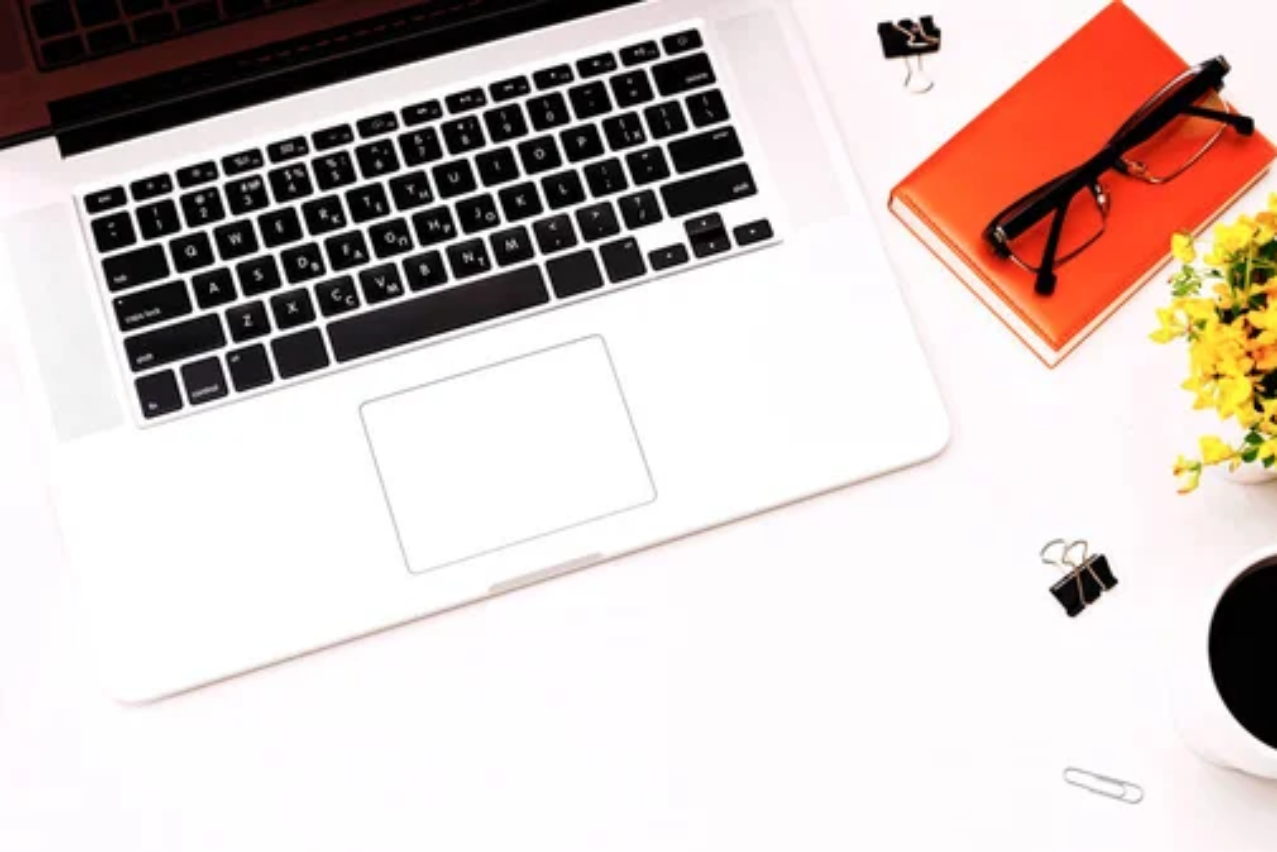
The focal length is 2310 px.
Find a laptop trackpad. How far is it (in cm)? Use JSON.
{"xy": [507, 453], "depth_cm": 95.1}
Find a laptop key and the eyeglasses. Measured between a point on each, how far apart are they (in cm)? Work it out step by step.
Laptop key: at (438, 314), depth ~ 95.7 cm
Eyeglasses: at (1129, 155), depth ~ 99.1 cm
Difference across the image ~ 30.1 cm
Depth difference = 99.1 - 95.7 = 3.4 cm
Straight-line distance = sqrt(difference across the image**2 + depth difference**2) = sqrt(30.1**2 + 3.4**2) = 30.3 cm
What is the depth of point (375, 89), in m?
0.979
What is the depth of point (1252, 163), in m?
0.996
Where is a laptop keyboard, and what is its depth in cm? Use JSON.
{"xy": [421, 223], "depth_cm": 96.1}
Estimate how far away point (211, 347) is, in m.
0.950
